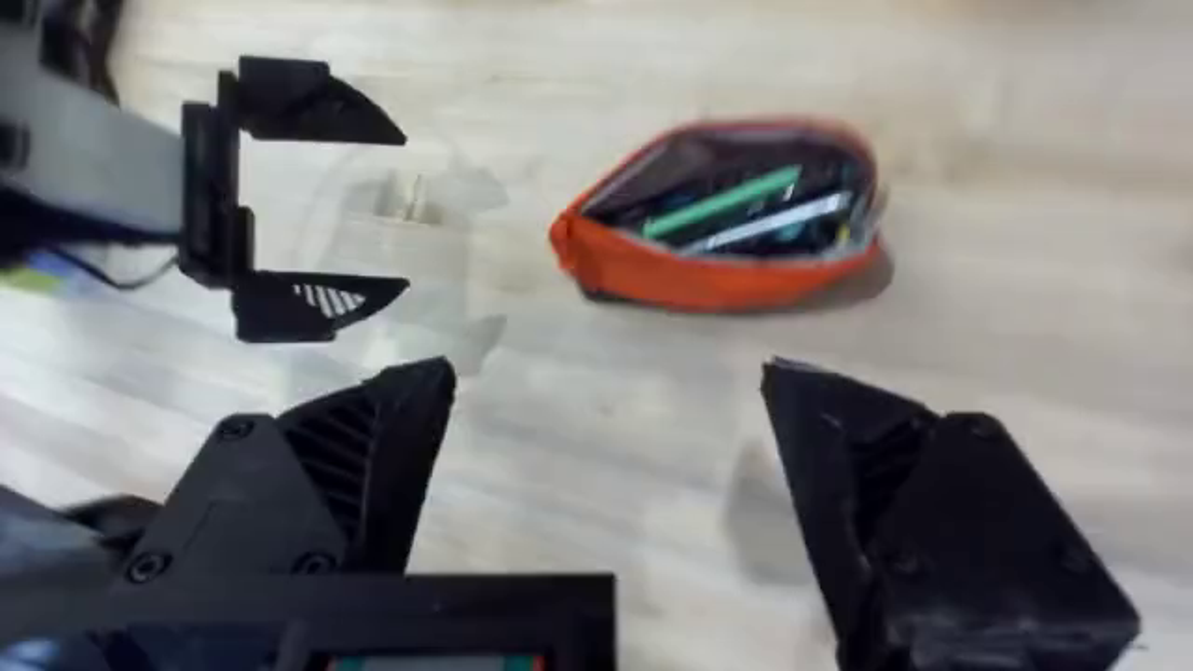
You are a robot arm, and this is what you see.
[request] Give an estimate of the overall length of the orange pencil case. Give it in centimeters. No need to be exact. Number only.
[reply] 21
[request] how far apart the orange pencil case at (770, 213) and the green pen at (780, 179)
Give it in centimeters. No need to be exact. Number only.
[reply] 2
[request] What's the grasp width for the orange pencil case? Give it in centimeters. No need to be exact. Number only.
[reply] 12
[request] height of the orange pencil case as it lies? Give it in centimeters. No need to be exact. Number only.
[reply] 10
